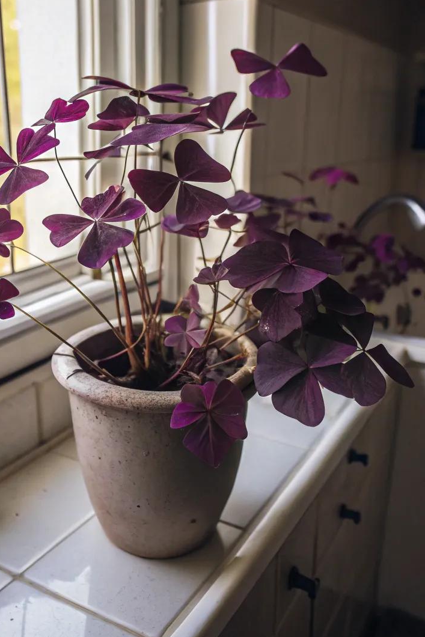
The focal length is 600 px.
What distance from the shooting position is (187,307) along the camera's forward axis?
758mm

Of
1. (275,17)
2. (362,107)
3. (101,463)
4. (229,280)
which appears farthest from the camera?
(362,107)

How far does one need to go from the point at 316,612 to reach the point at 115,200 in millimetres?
709

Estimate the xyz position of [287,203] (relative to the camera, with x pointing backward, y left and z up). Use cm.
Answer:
(-86, -11, 17)

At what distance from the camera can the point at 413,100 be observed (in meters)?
1.80

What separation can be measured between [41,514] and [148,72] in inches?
26.6

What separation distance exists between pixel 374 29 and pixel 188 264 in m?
0.88

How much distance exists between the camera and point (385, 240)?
1.12 metres

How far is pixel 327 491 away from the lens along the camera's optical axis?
0.84 m

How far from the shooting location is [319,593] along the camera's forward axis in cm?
91

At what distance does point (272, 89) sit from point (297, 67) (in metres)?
0.03

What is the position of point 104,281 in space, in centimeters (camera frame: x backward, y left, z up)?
(-96, 17, 6)

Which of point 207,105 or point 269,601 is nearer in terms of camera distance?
point 207,105

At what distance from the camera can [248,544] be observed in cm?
64

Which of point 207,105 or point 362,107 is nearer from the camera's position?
point 207,105

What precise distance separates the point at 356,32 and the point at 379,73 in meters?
0.22

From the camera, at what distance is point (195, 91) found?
99 centimetres

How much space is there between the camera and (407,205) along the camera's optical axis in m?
1.10

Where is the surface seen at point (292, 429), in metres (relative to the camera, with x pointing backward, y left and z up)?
(-0.91, -0.12, -0.16)

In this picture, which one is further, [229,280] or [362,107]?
[362,107]

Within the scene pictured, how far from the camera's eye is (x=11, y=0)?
35.4 inches

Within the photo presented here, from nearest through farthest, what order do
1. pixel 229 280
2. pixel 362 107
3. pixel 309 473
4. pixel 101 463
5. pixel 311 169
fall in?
pixel 229 280 → pixel 101 463 → pixel 309 473 → pixel 311 169 → pixel 362 107

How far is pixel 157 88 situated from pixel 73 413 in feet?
1.11
